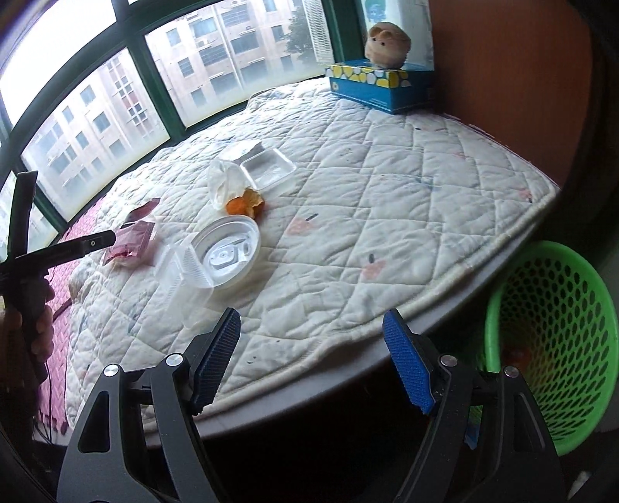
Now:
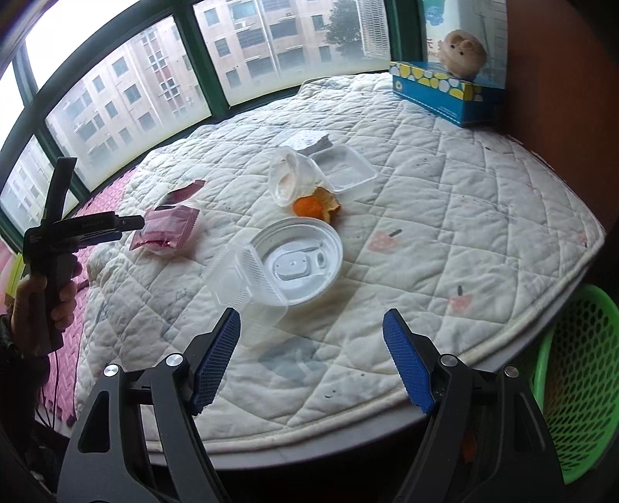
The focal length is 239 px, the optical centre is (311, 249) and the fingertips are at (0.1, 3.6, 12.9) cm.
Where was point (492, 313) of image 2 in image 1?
[408, 275]
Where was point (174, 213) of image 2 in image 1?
[134, 228]
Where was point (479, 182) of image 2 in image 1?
[402, 160]
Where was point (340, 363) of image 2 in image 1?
[260, 333]
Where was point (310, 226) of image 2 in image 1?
[237, 222]
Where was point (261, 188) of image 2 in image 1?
[205, 198]
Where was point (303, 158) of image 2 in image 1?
[235, 166]
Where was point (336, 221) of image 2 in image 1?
[262, 215]
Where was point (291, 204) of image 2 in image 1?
[224, 207]
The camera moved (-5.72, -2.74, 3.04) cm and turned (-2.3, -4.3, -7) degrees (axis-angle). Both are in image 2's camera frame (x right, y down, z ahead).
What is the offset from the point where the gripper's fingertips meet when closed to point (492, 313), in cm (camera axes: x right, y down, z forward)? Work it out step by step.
Match in image 1: (408, 275)
Lens distortion: too large to triangulate
Depth ~ 15.0 cm
Right of the camera ~ 14.9 cm
Down from the camera ~ 5.2 cm
Offset = (right, down, depth) - fingertips = (14.9, 5.2, 15.0) - (0.1, 3.6, 12.9) = (14.8, 1.6, 2.1) cm
Between the fingers? no
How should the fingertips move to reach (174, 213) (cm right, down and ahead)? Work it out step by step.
Match in image 1: (134, 228)
Lens distortion: too large to triangulate
Depth ~ 26.4 cm
Right of the camera ~ -17.3 cm
Down from the camera ~ -4.6 cm
Offset = (right, down, depth) - fingertips = (-17.3, -4.6, 26.4) - (0.1, 3.6, 12.9) = (-17.4, -8.2, 13.5) cm
Between the fingers? no
